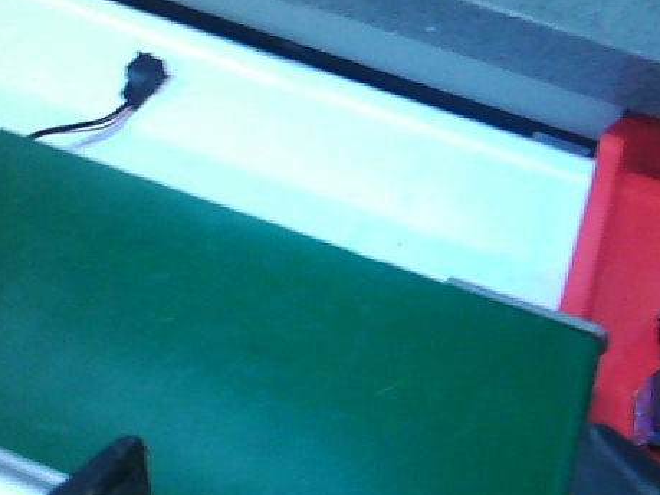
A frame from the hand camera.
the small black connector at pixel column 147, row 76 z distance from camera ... 18 in
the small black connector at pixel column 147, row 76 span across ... 1 in
